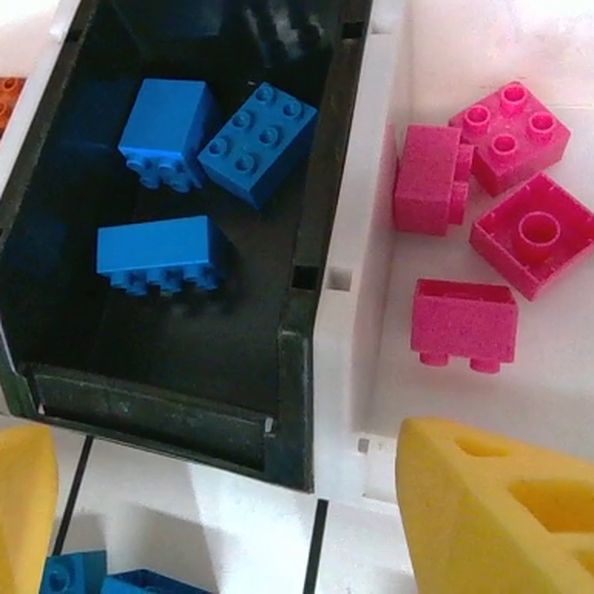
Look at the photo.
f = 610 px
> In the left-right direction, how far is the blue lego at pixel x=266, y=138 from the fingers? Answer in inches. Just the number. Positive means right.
0.9
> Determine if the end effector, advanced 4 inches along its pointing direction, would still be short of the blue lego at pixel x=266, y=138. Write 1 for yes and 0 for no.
1
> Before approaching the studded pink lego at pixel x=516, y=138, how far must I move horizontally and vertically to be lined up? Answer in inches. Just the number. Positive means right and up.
[4.5, 0.0]
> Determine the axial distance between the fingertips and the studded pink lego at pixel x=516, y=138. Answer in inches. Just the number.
6.1
